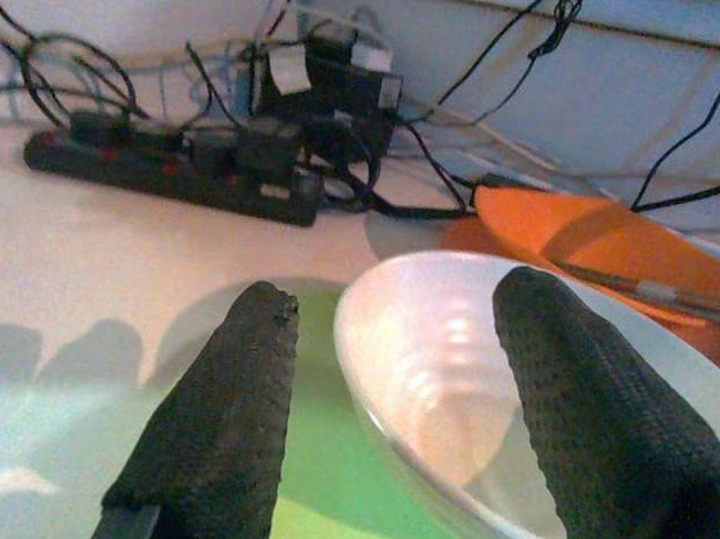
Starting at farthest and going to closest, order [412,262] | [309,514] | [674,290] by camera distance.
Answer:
[674,290] > [412,262] > [309,514]

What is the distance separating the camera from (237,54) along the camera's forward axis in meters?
0.565

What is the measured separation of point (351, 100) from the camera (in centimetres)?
53.1

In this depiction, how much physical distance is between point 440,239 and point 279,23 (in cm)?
39.6

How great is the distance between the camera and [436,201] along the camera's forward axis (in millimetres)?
498

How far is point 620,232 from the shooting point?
39.7 cm

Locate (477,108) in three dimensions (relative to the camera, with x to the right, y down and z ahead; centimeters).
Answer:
(13.8, -19.1, 54.7)

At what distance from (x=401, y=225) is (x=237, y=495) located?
0.390m

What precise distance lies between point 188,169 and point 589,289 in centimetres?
32.1

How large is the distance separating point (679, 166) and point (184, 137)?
45.9 cm

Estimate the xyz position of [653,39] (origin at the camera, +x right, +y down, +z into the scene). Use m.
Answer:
(0.270, -0.212, 0.421)

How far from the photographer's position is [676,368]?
20.3cm

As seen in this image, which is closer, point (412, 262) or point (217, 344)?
point (217, 344)

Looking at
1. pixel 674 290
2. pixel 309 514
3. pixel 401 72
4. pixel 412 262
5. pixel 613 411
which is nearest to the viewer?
pixel 613 411

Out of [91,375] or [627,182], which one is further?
[627,182]

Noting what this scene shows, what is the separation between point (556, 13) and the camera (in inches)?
18.08

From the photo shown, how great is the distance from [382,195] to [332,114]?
12.7cm

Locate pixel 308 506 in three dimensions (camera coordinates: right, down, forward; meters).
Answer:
(-0.020, 0.090, 0.177)

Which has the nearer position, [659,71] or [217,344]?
[217,344]

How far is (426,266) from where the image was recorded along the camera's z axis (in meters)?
0.217

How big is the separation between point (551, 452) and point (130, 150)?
41.3 cm

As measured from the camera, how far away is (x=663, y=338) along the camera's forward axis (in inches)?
8.40

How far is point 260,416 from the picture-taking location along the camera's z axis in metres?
0.069
